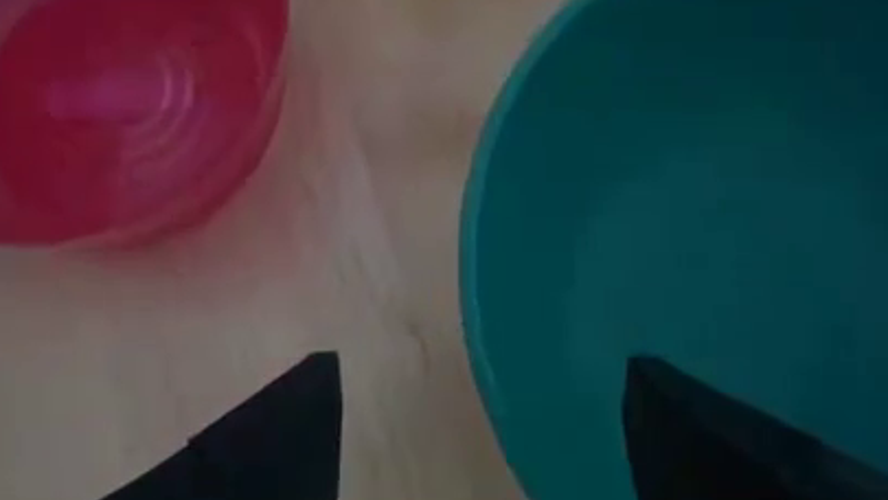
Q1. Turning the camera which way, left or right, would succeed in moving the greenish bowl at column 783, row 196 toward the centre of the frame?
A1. right

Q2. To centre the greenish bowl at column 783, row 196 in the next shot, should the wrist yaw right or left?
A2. right

